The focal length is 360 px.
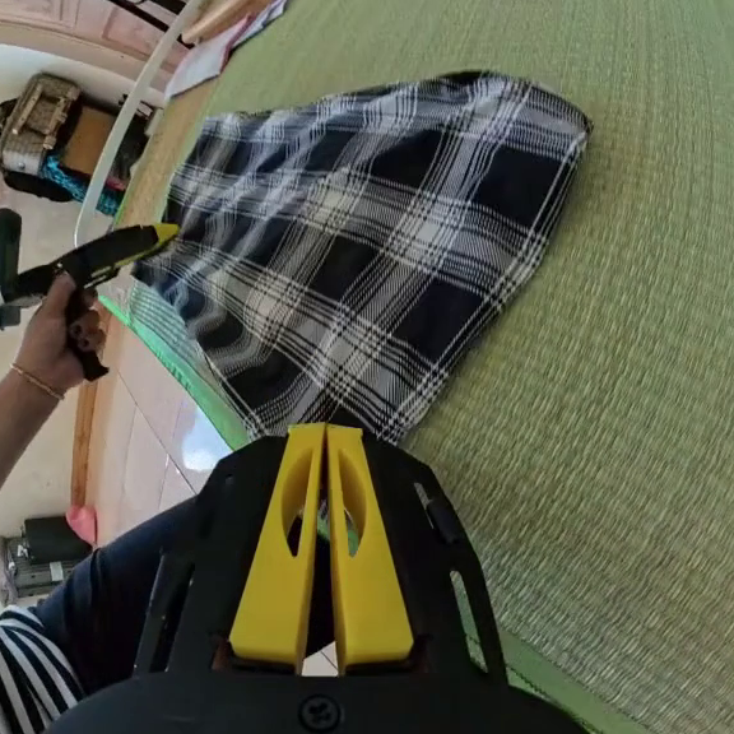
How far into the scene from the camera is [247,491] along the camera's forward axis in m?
0.083

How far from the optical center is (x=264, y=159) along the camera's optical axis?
288mm

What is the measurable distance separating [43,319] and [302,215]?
247mm

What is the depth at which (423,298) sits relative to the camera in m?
0.184

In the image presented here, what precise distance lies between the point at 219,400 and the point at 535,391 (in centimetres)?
22.8

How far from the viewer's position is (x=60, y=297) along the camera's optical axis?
24.7cm

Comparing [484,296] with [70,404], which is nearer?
[484,296]

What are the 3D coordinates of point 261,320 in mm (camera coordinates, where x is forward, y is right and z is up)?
(242, -72, 34)

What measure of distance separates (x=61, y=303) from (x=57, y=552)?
330.0 centimetres

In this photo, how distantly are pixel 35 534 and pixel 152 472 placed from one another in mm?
1905

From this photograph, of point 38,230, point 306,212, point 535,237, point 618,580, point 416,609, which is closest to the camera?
point 416,609

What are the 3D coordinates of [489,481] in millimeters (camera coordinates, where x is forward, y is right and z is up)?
(152, 57, -50)

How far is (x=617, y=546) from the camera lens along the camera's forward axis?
0.116m

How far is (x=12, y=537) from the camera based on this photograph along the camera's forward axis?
6.544 ft

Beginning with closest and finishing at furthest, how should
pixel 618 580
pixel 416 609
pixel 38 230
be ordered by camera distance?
pixel 416 609, pixel 618 580, pixel 38 230

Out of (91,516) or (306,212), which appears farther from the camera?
(91,516)

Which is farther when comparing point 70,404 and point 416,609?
point 70,404

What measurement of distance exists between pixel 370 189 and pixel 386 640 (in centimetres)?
22.5

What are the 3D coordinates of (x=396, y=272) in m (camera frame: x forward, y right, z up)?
(0.195, 0.017, 0.052)

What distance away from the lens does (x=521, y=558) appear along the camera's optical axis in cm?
13.5

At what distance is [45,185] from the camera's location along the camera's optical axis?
1.475m

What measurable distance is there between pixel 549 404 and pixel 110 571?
0.413 metres

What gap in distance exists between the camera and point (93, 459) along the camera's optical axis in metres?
2.357
